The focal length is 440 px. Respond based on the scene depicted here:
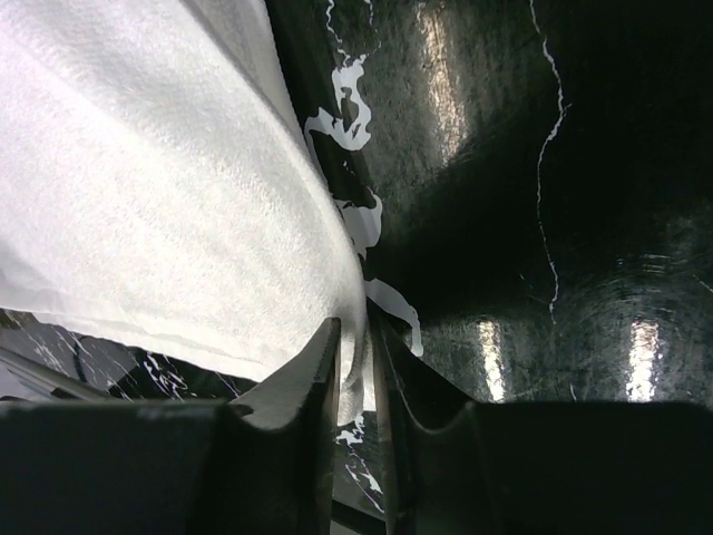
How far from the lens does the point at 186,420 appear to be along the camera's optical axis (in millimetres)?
34

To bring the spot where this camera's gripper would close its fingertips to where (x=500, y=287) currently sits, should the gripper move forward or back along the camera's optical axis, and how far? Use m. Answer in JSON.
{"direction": "back", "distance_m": 0.033}

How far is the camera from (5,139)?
0.642 ft

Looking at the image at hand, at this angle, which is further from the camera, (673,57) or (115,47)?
(115,47)

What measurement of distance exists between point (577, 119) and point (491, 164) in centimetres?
1.9

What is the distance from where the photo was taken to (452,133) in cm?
9.8

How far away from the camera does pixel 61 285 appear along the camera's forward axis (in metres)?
0.268

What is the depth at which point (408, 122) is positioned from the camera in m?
0.101

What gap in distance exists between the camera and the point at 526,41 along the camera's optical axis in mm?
80

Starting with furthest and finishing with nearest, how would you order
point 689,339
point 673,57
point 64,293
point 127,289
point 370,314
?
point 64,293 → point 127,289 → point 370,314 → point 689,339 → point 673,57

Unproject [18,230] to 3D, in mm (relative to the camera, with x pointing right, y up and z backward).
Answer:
(-199, 24, -250)

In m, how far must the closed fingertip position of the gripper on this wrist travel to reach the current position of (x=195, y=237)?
0.070

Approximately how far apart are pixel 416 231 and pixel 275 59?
2.20 inches

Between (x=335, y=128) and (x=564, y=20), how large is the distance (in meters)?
0.056

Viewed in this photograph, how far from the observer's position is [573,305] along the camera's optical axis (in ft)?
0.355

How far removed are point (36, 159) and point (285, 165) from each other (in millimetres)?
143

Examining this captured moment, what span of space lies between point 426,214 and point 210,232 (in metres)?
0.083

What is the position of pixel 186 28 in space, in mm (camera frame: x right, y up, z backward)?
(-44, 62, -109)

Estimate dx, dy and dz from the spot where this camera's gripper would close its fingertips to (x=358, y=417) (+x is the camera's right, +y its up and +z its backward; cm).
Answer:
(0.0, -4.7, -5.0)

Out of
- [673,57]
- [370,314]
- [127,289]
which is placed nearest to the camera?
[673,57]

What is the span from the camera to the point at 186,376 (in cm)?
28.3

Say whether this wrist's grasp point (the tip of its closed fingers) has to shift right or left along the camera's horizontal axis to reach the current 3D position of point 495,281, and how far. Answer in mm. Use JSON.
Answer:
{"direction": "right", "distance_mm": 37}

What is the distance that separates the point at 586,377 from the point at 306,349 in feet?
0.253

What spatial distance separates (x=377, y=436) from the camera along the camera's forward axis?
0.200 metres

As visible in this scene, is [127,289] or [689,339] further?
[127,289]

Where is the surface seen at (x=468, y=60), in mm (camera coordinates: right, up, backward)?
(22, 42, -87)

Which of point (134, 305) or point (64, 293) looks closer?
point (134, 305)
